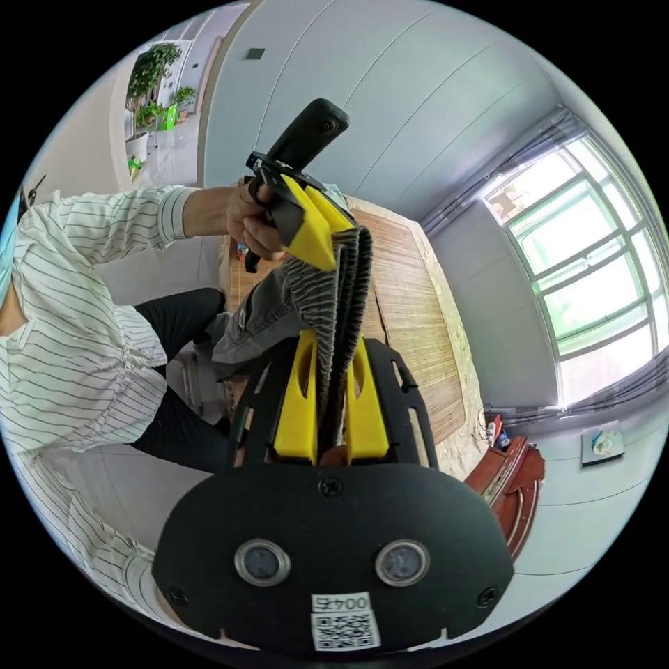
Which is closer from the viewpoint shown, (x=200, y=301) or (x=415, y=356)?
(x=200, y=301)

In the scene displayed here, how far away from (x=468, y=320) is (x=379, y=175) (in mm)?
1893

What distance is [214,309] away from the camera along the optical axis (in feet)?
2.291

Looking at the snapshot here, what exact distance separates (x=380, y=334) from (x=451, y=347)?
68.8 centimetres

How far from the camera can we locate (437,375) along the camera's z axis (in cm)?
115.9

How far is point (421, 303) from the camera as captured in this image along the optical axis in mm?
1285

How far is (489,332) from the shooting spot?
177.8cm

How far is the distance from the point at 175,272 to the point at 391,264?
155.0 centimetres

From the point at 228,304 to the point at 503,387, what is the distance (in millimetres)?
2556

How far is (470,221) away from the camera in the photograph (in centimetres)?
176.1

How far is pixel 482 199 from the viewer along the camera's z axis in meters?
1.557

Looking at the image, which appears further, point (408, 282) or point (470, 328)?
point (470, 328)

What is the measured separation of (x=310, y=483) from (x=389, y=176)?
241.9 cm

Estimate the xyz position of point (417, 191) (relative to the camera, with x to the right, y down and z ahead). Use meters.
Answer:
(0.974, -1.744, 1.827)

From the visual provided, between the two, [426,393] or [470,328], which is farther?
[470,328]

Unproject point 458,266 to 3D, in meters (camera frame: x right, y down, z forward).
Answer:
(1.485, -0.863, 1.999)

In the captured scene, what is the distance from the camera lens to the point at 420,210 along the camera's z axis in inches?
83.40

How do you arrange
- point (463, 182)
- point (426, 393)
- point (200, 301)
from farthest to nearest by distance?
point (463, 182)
point (426, 393)
point (200, 301)

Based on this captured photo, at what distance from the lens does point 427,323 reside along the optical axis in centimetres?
125.2

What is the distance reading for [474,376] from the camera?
136.5 centimetres

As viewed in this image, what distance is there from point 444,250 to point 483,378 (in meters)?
1.634

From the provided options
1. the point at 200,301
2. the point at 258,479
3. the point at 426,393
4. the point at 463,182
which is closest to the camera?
the point at 258,479

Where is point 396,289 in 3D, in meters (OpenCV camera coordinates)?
(0.385, -0.311, 1.199)
